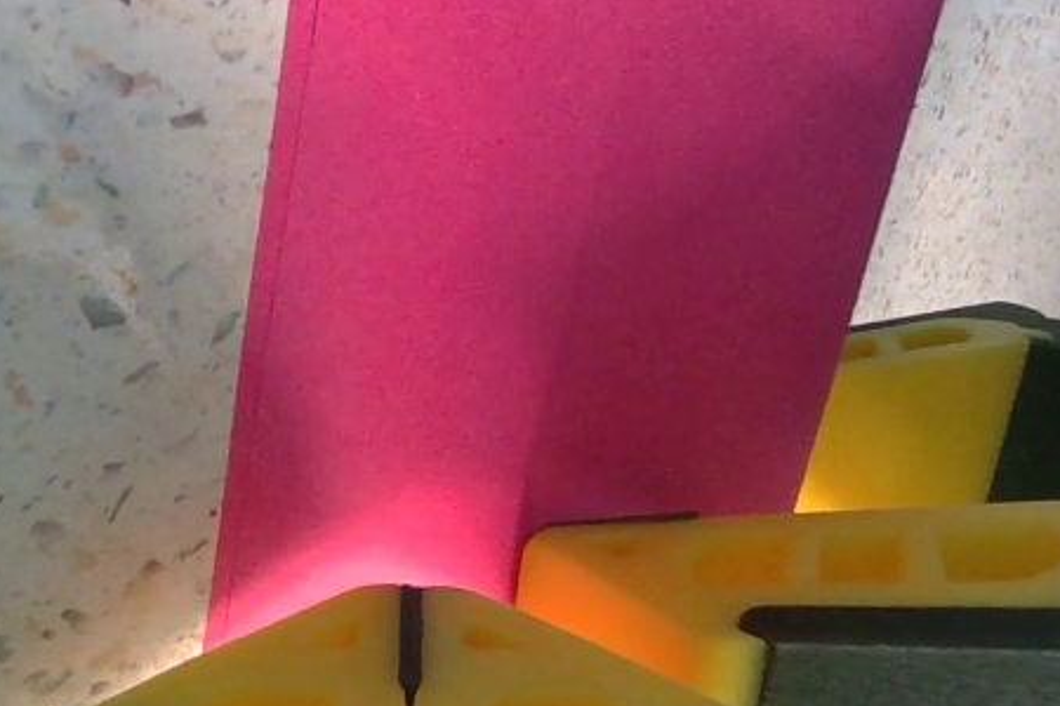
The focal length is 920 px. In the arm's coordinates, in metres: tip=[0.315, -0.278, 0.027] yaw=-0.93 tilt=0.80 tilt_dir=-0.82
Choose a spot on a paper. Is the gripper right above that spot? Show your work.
Paper: pixel (590, 158)
Going straight down, the gripper lands at: (324, 570)
Error right in the picture ≈ 0.035 m
Error up in the picture ≈ 0.041 m
Picture right, in the arm's axes = (cos(yaw), sin(yaw)) = (cos(-0.93), sin(-0.93)) = (0.598, -0.802)
Picture up, in the arm's axes = (-sin(yaw), cos(yaw)) = (0.802, 0.598)
Move = error right * picture right + error up * picture up = 0.035 * (0.598, -0.802) + 0.041 * (0.802, 0.598) = (0.054, -0.004) m
Target = tip + move = (0.315, -0.278) + (0.054, -0.004) = (0.369, -0.282) m
Length of the move = sqrt(0.054^2 + (-0.004)^2) = 0.054 m
Lined up (within 0.02 m)? 0.054 >= 0.02, so no
